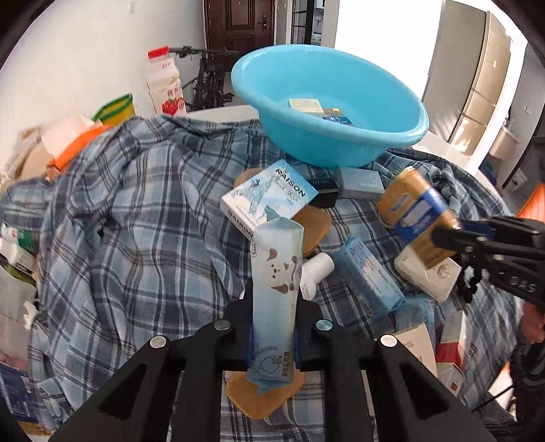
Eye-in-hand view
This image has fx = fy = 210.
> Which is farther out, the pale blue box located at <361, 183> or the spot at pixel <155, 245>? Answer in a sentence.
Of the pale blue box located at <361, 183> and the spot at pixel <155, 245>, the camera is farther from the pale blue box located at <361, 183>.
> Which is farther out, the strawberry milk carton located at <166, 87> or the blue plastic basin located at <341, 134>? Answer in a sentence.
Of the strawberry milk carton located at <166, 87> and the blue plastic basin located at <341, 134>, the camera is farther from the strawberry milk carton.
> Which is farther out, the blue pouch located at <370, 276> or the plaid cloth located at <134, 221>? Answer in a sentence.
Of the blue pouch located at <370, 276> and the plaid cloth located at <134, 221>, the camera is farther from the plaid cloth.
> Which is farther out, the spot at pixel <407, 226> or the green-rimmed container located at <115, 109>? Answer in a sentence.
Of the spot at pixel <407, 226> and the green-rimmed container located at <115, 109>, the camera is farther from the green-rimmed container located at <115, 109>.
